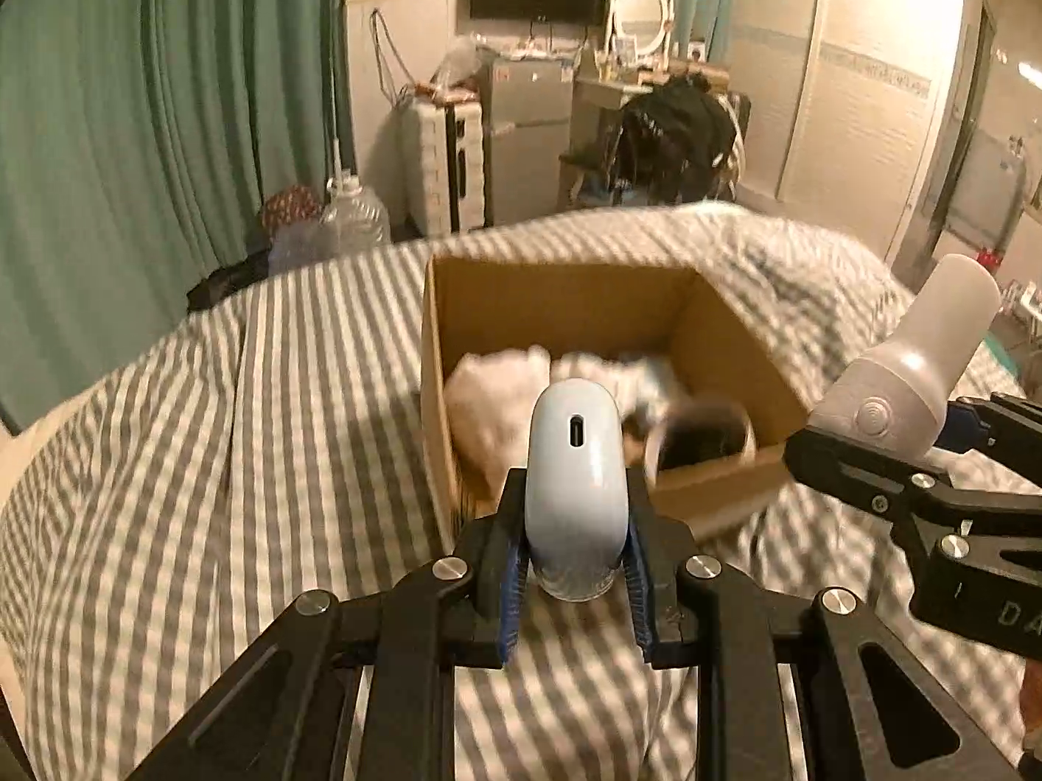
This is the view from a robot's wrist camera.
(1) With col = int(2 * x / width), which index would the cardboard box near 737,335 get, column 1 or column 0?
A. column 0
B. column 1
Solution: B
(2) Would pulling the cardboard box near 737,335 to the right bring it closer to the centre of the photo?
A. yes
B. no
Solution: B
